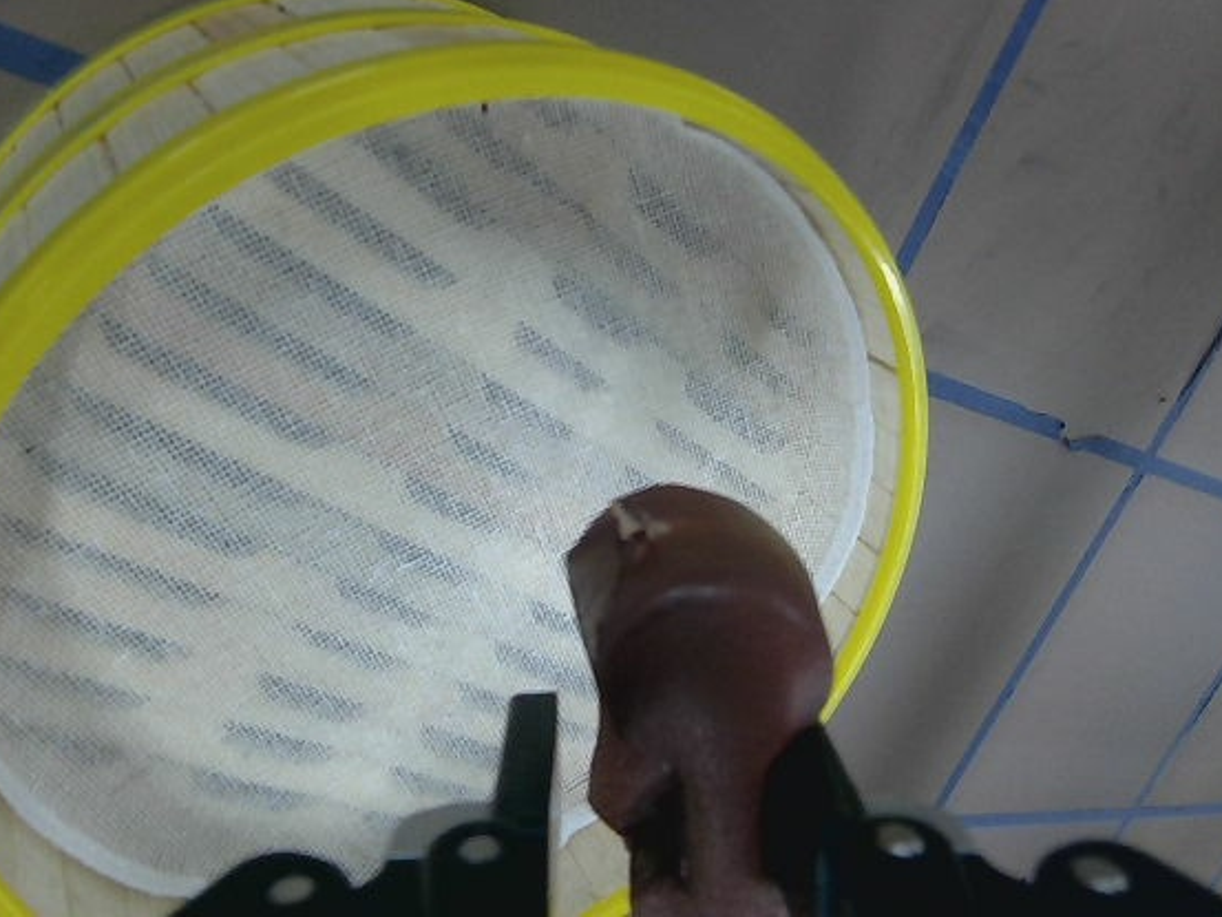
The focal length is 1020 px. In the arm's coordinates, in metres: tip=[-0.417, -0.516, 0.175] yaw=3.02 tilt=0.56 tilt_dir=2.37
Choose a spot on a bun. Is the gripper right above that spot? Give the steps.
Bun: at (697, 663)
Going straight down, the gripper lands at: (660, 758)
Offset right in the image ~ 0.002 m
Offset up in the image ~ 0.023 m
Image right, in the arm's axes = (cos(yaw), sin(yaw)) = (cos(3.02), sin(3.02)) = (-0.993, 0.121)
Image up, in the arm's axes = (-sin(yaw), cos(yaw)) = (-0.121, -0.993)
Move = offset right * image right + offset up * image up = 0.002 * (-0.993, 0.121) + 0.023 * (-0.121, -0.993) = (-0.005, -0.023) m
New position = tip + move = (-0.417, -0.516) + (-0.005, -0.023) = (-0.422, -0.539) m
Distance to move = sqrt((-0.005)**2 + (-0.023)**2) = 0.024 m
Lined up (within 0.02 m)? 0.024 >= 0.02, so no
